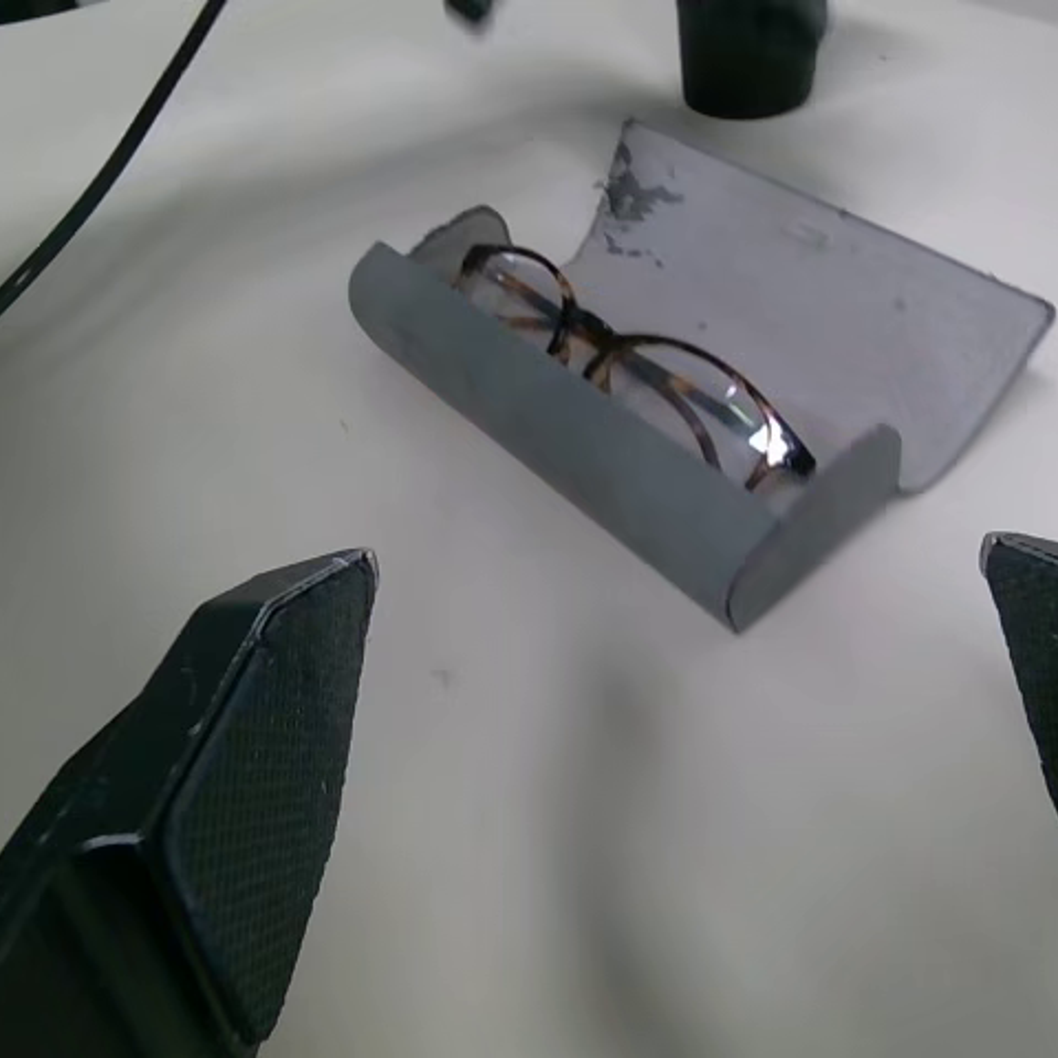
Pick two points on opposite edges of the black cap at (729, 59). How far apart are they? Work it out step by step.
True size: about 6.1 cm
Edge pixels: (682, 59), (814, 59)
Apparent size = 814 - 682 = 132 px
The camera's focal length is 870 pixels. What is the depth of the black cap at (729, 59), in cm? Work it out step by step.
Depth = focal length * true size / apparent size = 870 * 6.1 / 132 = 40.2 cm
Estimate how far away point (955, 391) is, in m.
0.23
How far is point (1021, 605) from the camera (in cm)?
9.3
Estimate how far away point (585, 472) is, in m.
0.21
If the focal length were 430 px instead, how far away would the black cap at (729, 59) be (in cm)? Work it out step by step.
Depth = focal length * true size / apparent size = 430 * 6.1 / 132 = 19.9 cm
